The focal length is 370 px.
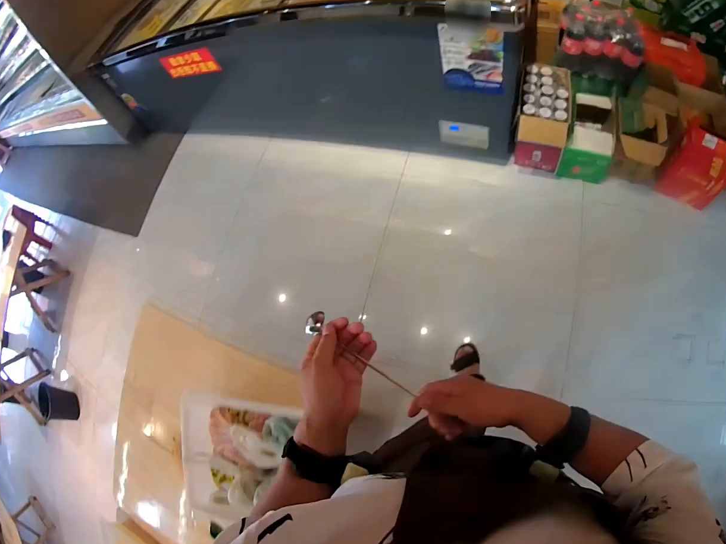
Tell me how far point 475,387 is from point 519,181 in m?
1.406

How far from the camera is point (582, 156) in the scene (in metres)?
1.229

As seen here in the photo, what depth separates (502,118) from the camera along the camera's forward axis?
1.210 metres

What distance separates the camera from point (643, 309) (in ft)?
3.745

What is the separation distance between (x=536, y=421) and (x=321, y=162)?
5.088ft

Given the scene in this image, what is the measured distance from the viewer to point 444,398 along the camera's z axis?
405mm

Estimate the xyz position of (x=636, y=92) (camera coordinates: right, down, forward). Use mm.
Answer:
(1072, -721, 1034)

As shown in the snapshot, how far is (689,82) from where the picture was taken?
99.3 centimetres

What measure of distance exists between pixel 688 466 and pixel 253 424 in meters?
0.813

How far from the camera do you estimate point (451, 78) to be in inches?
43.61

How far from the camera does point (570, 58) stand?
118.1 cm

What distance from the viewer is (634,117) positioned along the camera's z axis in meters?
1.046

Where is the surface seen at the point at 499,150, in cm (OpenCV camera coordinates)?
(57.5, -52.5, 143.4)

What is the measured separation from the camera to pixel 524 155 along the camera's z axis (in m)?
1.419

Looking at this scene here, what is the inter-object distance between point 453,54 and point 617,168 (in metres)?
0.871

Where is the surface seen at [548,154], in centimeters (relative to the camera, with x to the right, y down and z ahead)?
(76.7, -49.4, 133.8)
